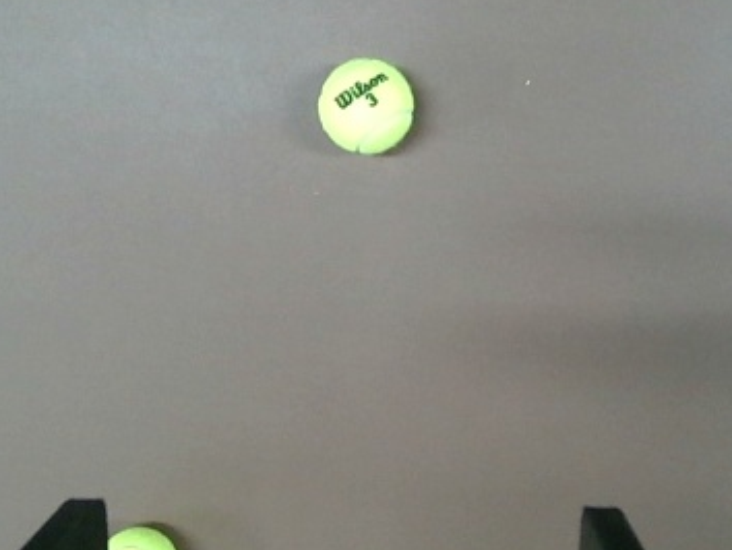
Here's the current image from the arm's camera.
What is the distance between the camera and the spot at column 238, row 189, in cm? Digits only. 63.6
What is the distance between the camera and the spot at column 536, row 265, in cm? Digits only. 62.8
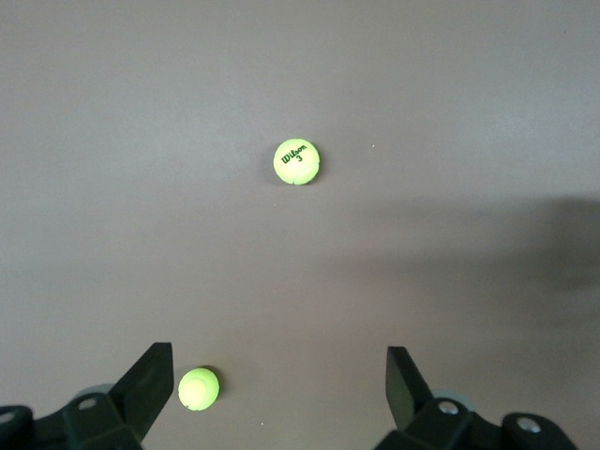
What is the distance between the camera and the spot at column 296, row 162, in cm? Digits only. 52.2
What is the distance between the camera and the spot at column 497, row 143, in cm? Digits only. 56.5
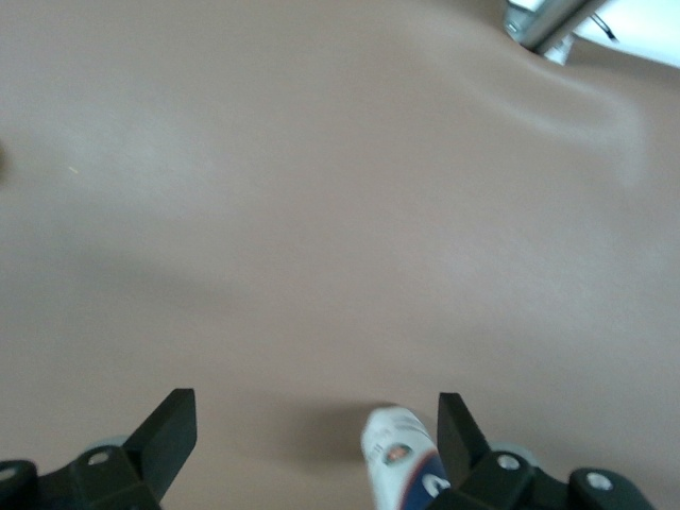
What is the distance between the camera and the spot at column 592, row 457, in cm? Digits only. 50.3
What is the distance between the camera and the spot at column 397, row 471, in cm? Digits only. 35.8
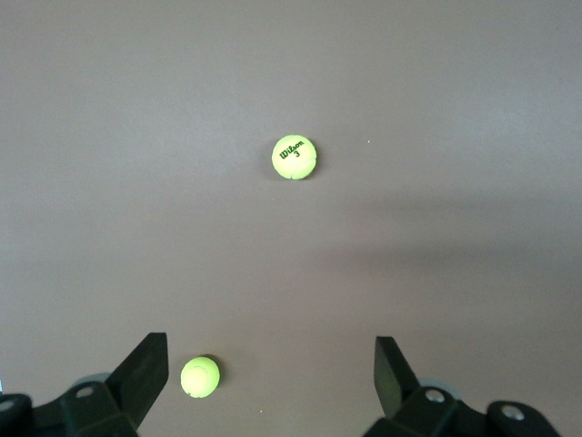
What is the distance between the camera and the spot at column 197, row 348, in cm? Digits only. 65.3
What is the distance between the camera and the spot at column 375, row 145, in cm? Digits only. 57.4
